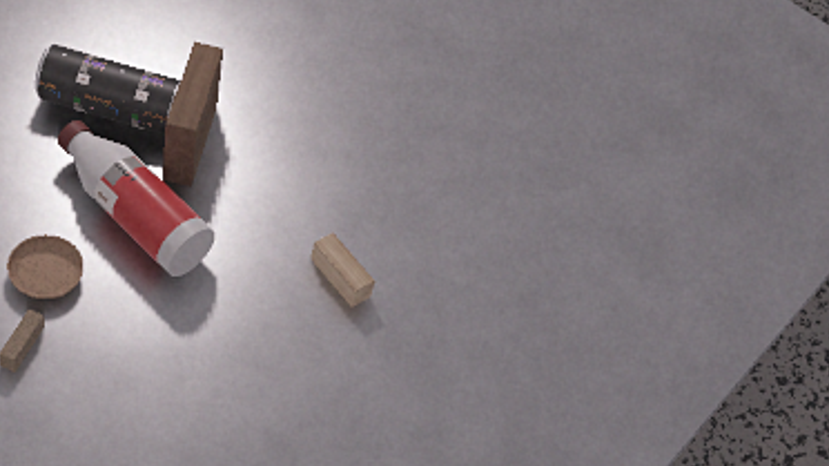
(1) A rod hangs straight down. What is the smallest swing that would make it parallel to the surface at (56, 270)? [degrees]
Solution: About 90°
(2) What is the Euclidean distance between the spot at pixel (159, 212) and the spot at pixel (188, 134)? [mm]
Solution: About 79 mm
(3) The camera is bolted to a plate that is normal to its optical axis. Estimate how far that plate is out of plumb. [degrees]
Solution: About 52°
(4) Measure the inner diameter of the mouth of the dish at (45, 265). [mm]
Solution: About 62 mm
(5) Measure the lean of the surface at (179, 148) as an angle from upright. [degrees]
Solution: About 0°
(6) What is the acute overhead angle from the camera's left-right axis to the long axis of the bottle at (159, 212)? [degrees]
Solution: About 44°
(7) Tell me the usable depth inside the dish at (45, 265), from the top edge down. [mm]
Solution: About 11 mm
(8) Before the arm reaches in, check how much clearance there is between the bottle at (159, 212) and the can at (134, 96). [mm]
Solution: About 25 mm
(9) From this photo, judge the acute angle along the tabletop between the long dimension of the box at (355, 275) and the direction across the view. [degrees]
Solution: About 51°
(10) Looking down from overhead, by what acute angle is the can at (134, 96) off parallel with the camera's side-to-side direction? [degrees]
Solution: About 12°
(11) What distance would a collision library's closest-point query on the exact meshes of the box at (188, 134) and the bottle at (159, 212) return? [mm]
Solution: About 19 mm
